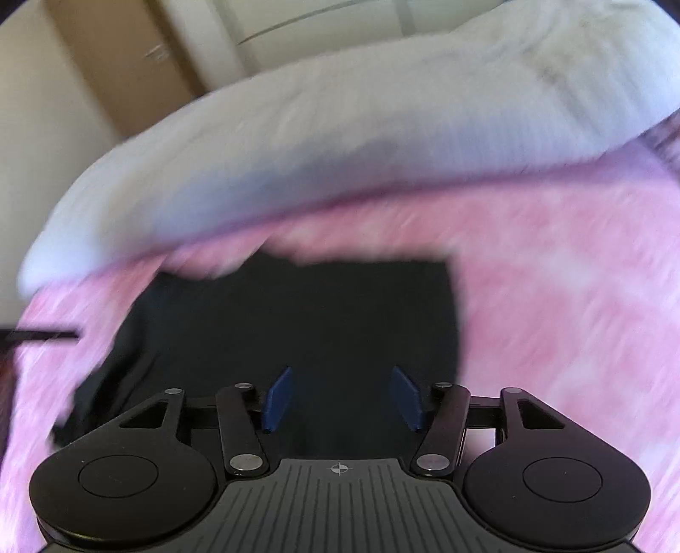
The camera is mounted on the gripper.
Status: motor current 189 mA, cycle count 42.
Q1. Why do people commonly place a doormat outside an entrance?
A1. A doormat allows people to wipe dirt and moisture from their shoes before entering.

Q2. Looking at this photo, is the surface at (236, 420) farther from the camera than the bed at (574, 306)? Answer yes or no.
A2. no

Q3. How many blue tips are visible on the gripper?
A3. There are two blue tips visible on the gripper.

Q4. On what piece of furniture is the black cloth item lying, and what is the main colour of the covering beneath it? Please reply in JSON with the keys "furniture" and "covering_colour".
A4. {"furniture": "bed", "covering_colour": "pink"}

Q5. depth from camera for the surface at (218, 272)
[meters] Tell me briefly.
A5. It's roughly 0.385 m from the lens.

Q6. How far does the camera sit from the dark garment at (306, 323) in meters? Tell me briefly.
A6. That's 0.294 m.

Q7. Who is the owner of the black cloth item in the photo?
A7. The photo does not show who owns the black cloth item, so I cannot tell.

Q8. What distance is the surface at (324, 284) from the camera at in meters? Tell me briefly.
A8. I'd estimate 0.317 m.

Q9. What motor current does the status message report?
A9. 189 mA

